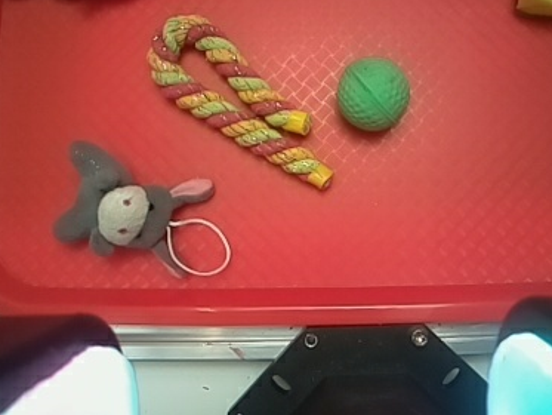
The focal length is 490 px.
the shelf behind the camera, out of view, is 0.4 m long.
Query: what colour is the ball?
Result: the ball is green.
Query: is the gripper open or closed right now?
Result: it looks open, with its two fingers far apart at the bottom corners.
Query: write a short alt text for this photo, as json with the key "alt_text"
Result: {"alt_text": "a plush toy, a folded rope and a ball on a tray, seen from a gripper's camera"}
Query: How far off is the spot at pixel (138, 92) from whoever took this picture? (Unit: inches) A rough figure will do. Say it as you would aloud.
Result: twelve inches
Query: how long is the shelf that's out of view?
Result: the shelf is 0.4 m long.
